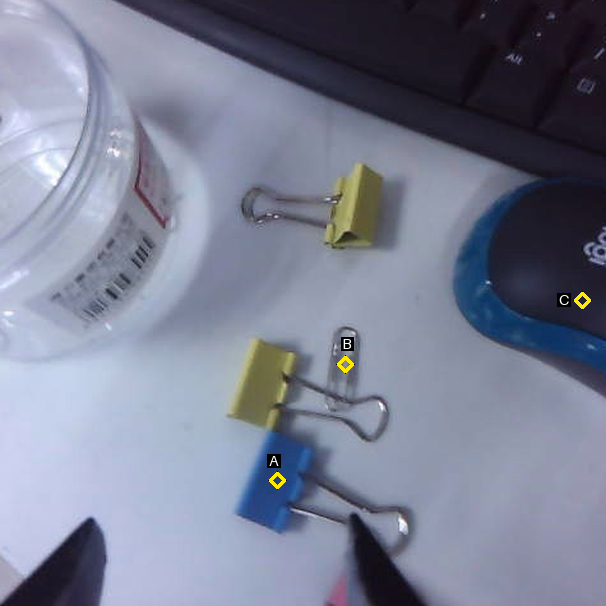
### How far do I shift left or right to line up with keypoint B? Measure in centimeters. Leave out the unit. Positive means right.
2.7

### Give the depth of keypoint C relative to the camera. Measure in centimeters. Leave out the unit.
14.7

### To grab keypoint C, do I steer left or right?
right

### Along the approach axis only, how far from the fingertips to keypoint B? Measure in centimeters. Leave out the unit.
8.5

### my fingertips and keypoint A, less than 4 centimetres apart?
no

